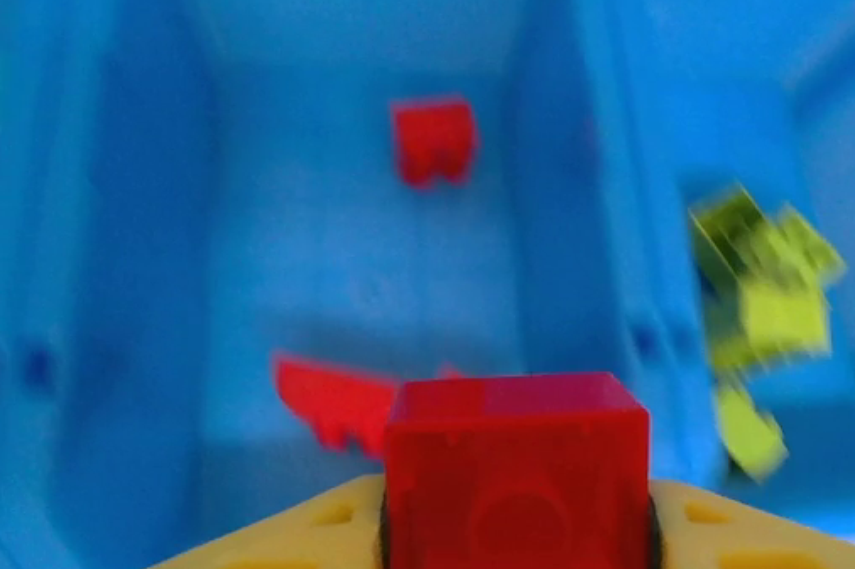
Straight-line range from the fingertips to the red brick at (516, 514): 0.7 inches.
